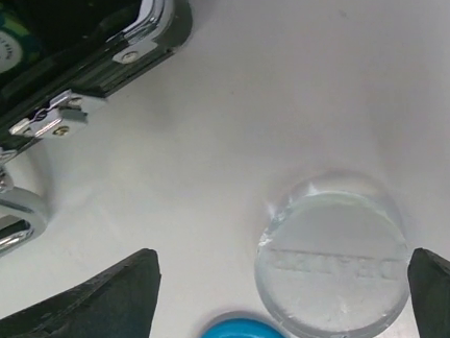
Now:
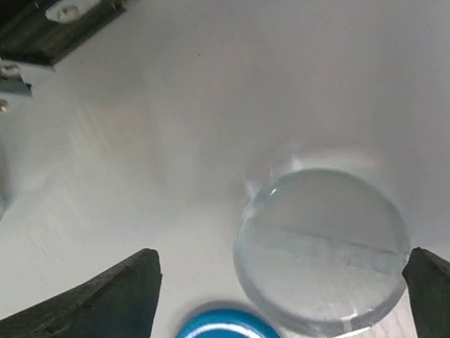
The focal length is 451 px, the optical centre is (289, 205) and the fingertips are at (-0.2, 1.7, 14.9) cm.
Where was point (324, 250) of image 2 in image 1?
[335, 264]
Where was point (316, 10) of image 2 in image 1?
[333, 60]
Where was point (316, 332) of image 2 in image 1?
out of view
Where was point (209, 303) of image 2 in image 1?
[229, 313]
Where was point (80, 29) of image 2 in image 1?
[135, 69]
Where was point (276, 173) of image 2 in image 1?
[294, 197]
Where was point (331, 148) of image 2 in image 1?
[343, 177]
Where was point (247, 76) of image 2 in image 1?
[272, 112]
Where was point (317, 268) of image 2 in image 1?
[328, 282]
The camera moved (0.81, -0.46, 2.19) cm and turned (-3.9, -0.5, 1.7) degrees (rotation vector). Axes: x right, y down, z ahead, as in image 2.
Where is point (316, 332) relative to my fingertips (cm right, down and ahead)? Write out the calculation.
Same point in image 1: out of view, so can't triangulate
Depth by eye ≈ 17.4 cm
Right of the camera = (x − centre x) × depth ÷ focal length = (316 − 289) × 17.4 ÷ 451 = 1.0 cm
Down from the camera = (y − centre y) × depth ÷ focal length = (332 − 205) × 17.4 ÷ 451 = 4.9 cm
From the fingertips = (right, down, depth) − fingertips = (1.0, 4.9, 17.4) − (-0.2, 1.7, 14.9) = (1.2, 3.2, 2.5) cm
Between the fingers? no
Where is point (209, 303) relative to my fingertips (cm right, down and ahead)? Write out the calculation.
Same point in image 1: (229, 313)
Lens distortion: small
Without the rotation = (229, 313) rotated by (3.9, 0.5, -1.7) degrees = (237, 283)
Disparity in x = 237 − 209 = 28 px
Pixels from centre = 237 − 289 = -52 px
Depth = (focal length × move right − pixels from centre × move ahead) ÷ disparity = (451 × 0.81 − (-52) × 2.19) ÷ 28 = (365.31 − (-113.88)) ÷ 28 = 479.19 ÷ 28 = 17.1 cm
Right of the camera = (x − centre x) × depth ÷ focal length = (209 − 289) × 17.1 ÷ 451 = -3.0 cm
Down from the camera = (y − centre y) × depth ÷ focal length = (303 − 205) × 17.1 ÷ 451 = 3.7 cm
From the fingertips = (right, down, depth) − fingertips = (-3.0, 3.7, 17.1) − (-0.2, 1.7, 14.9) = (-2.8, 2.0, 2.2) cm
Between the fingers? no
